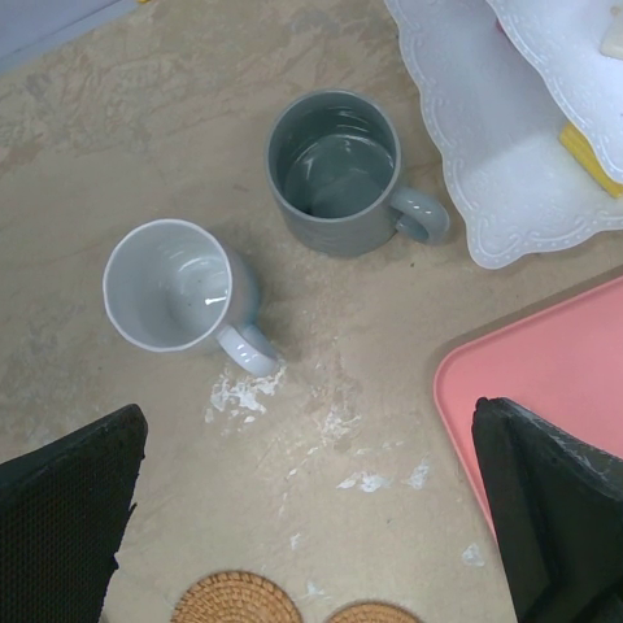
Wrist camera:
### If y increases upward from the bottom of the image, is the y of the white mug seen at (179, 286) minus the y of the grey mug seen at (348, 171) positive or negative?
negative

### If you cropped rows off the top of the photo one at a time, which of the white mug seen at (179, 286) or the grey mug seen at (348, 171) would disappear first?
the grey mug

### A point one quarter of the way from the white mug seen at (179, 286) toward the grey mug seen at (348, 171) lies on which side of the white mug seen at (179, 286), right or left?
right

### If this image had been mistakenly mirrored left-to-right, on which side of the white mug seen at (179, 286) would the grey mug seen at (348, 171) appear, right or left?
left

